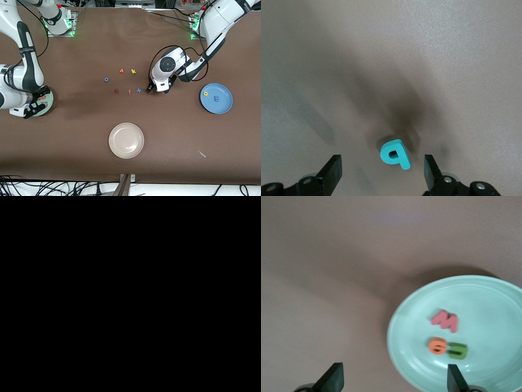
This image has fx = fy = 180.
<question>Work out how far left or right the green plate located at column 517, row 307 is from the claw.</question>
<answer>Maybe 13.7 cm right.</answer>
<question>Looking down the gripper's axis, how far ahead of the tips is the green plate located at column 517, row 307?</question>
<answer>About 4.5 cm.</answer>
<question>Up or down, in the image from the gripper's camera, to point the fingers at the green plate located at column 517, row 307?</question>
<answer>It's up.</answer>
